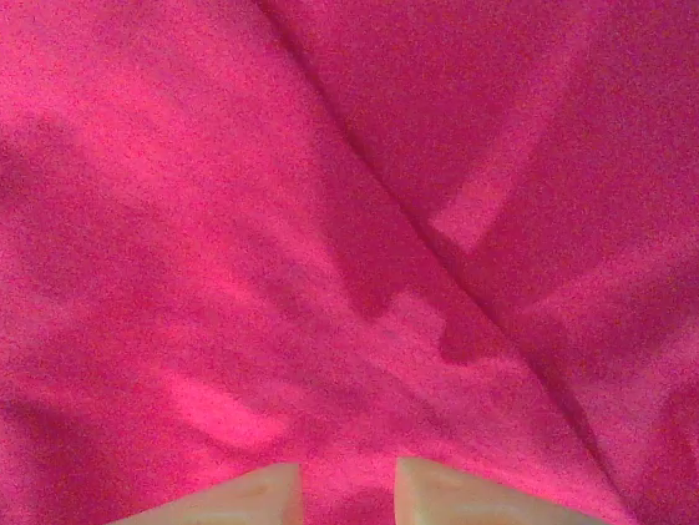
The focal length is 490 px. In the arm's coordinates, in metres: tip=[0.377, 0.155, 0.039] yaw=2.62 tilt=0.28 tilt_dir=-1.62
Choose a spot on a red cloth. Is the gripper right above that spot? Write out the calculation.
Red cloth: pixel (319, 250)
Where the gripper would land: (360, 435)
Offset right in the picture ≈ -0.008 m
Offset up in the picture ≈ 0.044 m
Picture right, in the arm's axes = (cos(yaw), sin(yaw)) = (cos(2.62), sin(2.62)) = (-0.867, 0.498)
Picture up, in the arm's axes = (-sin(yaw), cos(yaw)) = (-0.498, -0.867)
Move = offset right × picture right + offset up × picture up = -0.008 × (-0.867, 0.498) + 0.044 × (-0.498, -0.867) = (-0.015, -0.042) m
Goal = tip + move = (0.377, 0.155) + (-0.015, -0.042) = (0.362, 0.113) m
Distance to move = √((-0.015)² + (-0.042)²) = 0.045 m
Lined up (within 0.02 m)? 0.045 ≥ 0.02, so no
